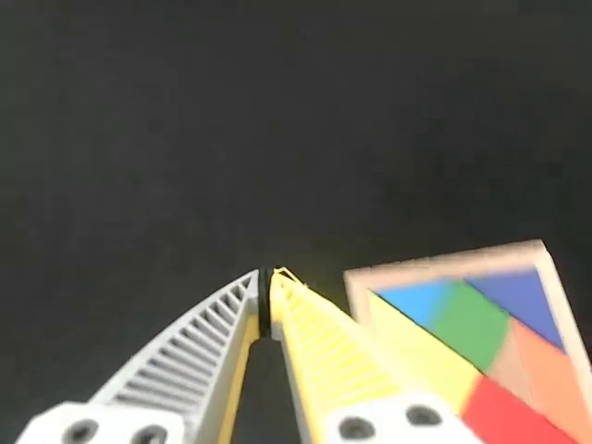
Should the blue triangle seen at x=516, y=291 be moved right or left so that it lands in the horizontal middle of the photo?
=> Left
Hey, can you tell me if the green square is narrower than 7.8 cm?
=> Yes
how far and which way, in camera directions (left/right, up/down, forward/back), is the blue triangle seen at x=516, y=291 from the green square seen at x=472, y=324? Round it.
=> Right 3 cm, up 2 cm, forward 0 cm
